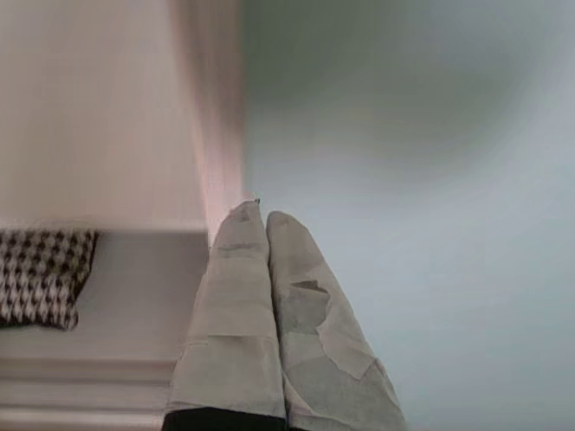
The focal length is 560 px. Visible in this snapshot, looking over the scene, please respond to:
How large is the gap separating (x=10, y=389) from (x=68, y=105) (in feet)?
1.778

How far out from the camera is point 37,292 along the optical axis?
714mm

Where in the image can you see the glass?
[520, 245]

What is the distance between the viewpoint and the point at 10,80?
1.526ft

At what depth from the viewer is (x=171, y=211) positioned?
16.34 inches

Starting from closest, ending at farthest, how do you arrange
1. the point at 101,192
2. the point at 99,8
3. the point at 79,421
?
the point at 101,192
the point at 99,8
the point at 79,421

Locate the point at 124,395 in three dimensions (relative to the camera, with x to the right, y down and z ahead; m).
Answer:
(-0.245, 0.271, 0.800)

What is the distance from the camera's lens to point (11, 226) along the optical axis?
1.338 feet

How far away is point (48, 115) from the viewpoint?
0.450 metres

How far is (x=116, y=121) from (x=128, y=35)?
9.3cm

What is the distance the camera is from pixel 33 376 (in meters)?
0.799

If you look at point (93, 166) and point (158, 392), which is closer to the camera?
point (93, 166)

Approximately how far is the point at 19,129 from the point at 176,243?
0.483 m

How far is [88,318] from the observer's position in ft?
2.760

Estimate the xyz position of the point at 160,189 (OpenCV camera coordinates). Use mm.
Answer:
(-98, -20, 423)

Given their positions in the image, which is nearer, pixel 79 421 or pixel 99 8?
pixel 99 8

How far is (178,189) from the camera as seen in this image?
42.4 centimetres

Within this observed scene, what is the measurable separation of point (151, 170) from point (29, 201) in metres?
0.097
